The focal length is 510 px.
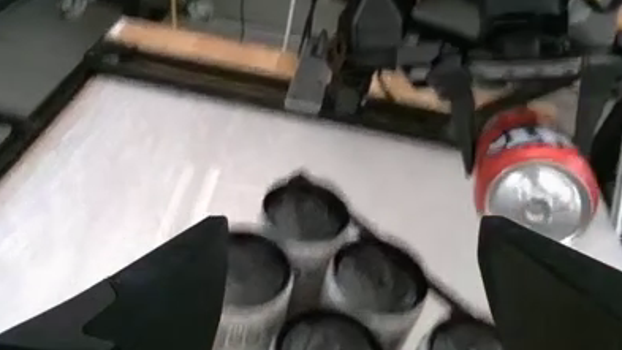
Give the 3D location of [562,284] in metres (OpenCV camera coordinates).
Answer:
(0.038, 0.016, 0.078)

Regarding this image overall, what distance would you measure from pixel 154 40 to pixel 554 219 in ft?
2.173

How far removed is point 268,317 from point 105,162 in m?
0.404

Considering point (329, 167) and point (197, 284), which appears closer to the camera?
point (197, 284)

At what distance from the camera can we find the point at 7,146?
0.564m

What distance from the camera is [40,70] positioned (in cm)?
204.2

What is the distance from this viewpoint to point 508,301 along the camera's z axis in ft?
0.308

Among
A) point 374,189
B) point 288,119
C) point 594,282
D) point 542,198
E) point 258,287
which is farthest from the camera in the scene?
point 288,119

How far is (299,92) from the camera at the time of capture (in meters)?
0.727

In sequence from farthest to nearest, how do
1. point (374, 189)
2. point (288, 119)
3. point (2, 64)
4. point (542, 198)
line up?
point (2, 64) > point (288, 119) > point (374, 189) > point (542, 198)

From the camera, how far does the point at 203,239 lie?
9.1 centimetres

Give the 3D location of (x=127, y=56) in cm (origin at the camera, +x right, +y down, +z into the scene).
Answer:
(-27.0, -17.5, 73.9)

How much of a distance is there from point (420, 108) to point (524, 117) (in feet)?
1.286

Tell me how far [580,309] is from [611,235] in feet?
2.173

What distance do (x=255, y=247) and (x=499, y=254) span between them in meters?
0.196

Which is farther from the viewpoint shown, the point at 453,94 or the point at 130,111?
the point at 130,111

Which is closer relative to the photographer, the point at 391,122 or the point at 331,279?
the point at 331,279

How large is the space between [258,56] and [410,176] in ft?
1.053

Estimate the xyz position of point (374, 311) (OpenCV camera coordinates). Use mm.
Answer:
(32, 69, 265)

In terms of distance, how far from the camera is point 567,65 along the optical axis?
13.43 inches

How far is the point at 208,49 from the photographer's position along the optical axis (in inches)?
31.36

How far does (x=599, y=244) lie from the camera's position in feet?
2.057

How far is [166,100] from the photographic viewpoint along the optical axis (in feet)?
2.283
